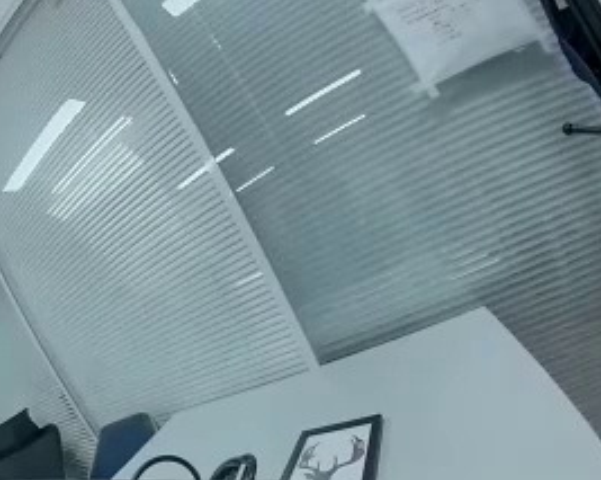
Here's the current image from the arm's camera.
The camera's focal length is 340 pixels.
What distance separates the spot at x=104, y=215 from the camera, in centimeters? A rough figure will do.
It's roughly 99 centimeters from the lens.
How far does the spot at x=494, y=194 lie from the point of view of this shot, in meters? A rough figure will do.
0.77 meters.
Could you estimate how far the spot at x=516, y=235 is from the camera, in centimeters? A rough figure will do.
76 centimeters, roughly.
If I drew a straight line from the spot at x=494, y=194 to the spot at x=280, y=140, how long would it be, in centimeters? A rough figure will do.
51 centimeters or so.
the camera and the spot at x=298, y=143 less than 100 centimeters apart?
Yes.
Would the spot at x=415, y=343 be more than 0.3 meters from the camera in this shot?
Yes.
